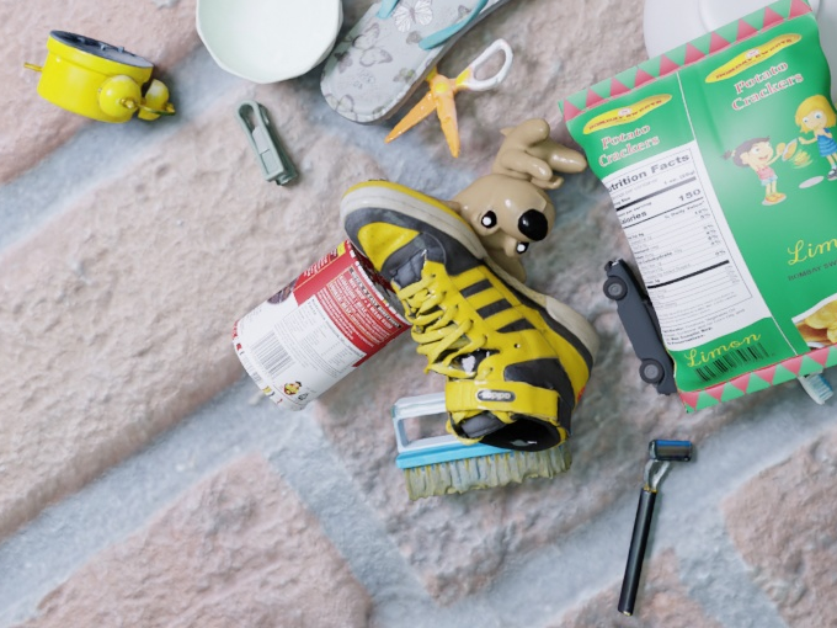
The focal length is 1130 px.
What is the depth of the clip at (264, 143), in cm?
91.4
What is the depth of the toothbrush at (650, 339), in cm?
87.9
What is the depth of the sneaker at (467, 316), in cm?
81.5
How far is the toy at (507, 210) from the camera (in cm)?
86.3
